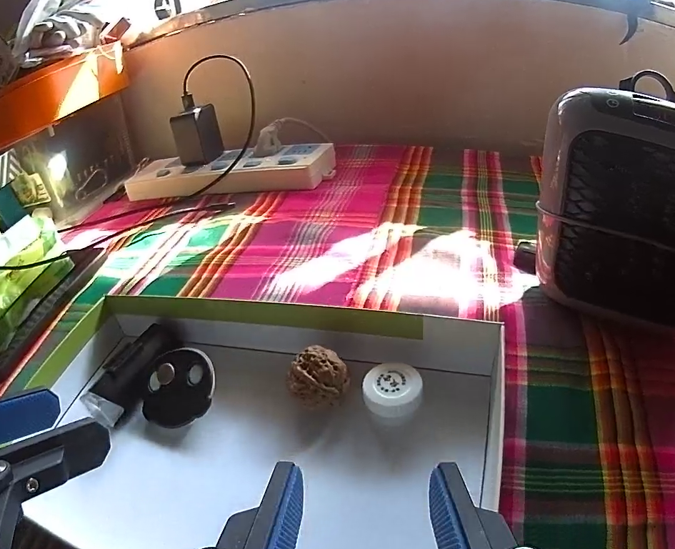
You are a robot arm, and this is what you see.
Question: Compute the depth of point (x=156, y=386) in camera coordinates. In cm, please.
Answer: 21.0 cm

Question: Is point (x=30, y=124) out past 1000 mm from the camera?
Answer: no

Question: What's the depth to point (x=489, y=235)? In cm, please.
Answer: 32.6 cm

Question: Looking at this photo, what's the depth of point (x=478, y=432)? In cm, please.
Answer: 17.9 cm

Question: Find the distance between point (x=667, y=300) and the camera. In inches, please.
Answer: 7.5 in

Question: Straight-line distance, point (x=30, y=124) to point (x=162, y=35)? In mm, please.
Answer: 236 mm

